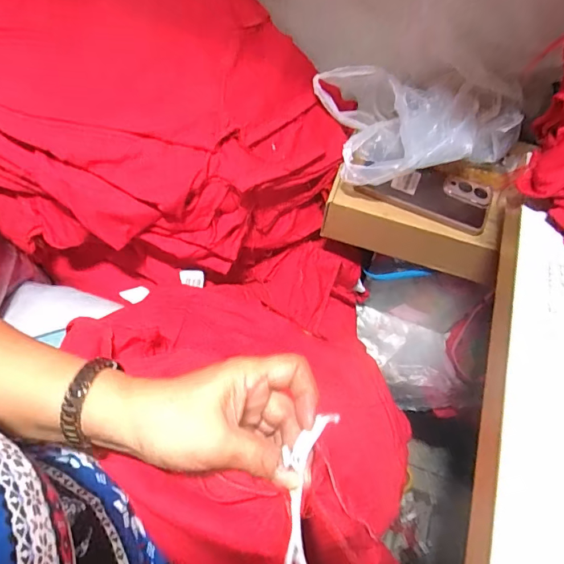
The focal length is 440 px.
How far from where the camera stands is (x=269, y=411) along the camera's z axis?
11.58 inches

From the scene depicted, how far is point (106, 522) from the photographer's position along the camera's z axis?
0.30 metres

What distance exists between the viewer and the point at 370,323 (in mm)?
740

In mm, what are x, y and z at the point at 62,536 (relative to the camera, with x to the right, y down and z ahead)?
(-105, 121, 211)

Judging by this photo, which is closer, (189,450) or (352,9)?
(189,450)

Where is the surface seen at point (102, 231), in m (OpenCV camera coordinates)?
(-0.211, -0.060, 0.522)

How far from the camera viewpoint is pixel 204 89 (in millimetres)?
498

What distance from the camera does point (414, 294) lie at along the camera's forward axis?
69.6cm

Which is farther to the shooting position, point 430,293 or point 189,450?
point 430,293

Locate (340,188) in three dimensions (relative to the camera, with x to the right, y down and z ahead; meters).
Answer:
(0.073, -0.115, 0.546)

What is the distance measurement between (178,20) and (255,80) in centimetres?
11.9

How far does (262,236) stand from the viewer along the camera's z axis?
57.9 centimetres

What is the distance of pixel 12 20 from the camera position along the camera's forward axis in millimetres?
516

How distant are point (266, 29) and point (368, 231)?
28.0 cm

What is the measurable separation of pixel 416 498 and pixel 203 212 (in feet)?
2.52

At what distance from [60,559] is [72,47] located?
521 millimetres

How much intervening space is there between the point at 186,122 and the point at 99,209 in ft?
0.45

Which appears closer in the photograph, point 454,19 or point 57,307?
point 454,19

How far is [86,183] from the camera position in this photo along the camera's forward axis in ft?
1.62

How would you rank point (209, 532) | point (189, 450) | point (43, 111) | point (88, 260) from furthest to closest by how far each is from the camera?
point (88, 260)
point (43, 111)
point (209, 532)
point (189, 450)

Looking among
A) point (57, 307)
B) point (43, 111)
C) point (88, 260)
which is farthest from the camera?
point (88, 260)

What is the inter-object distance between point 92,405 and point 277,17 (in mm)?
578

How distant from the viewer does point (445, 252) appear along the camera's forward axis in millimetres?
545
